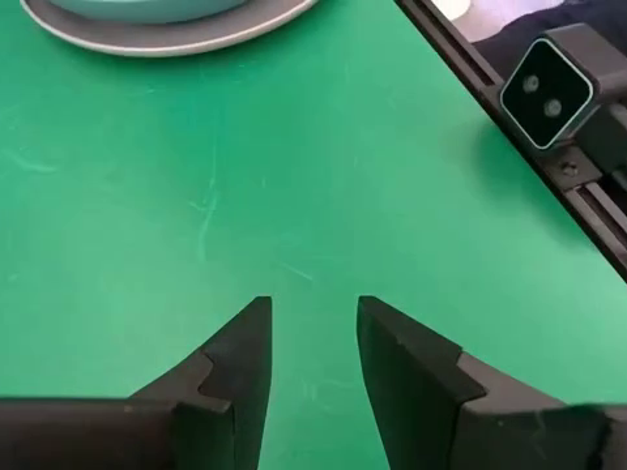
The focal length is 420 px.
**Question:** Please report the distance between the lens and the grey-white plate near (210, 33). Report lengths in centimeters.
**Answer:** 27.0 centimetres

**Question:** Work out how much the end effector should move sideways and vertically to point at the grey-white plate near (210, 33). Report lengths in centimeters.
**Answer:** Left by 5.1 centimetres, up by 8.8 centimetres

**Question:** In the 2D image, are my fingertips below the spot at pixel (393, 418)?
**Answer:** No

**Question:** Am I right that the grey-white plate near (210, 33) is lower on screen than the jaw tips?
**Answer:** No

